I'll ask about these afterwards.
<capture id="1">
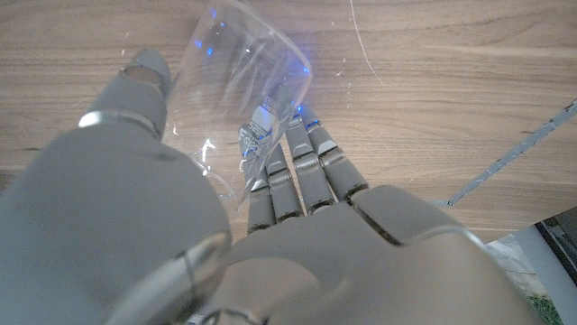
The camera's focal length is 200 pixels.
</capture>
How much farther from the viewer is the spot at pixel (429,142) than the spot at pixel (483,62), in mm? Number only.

71

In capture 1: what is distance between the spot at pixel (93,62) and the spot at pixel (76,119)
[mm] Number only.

95

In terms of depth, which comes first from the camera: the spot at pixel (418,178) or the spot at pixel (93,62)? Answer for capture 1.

spot at pixel (93,62)

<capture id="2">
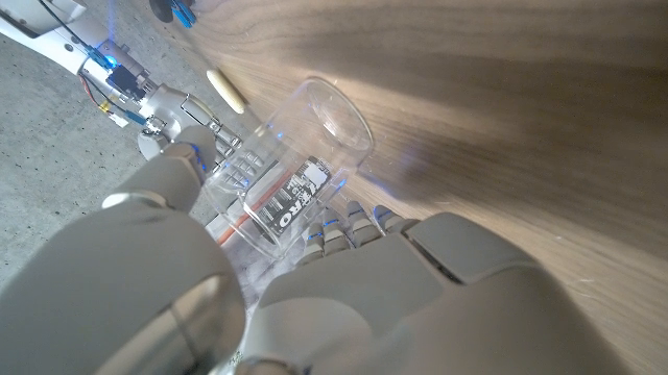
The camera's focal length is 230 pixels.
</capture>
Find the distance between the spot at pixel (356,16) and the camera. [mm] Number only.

91

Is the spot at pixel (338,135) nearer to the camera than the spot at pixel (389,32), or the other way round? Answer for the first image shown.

spot at pixel (389,32)

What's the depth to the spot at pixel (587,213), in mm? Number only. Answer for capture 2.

79

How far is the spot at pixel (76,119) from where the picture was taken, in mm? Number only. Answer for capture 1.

240

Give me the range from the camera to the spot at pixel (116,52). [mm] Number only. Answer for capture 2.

320

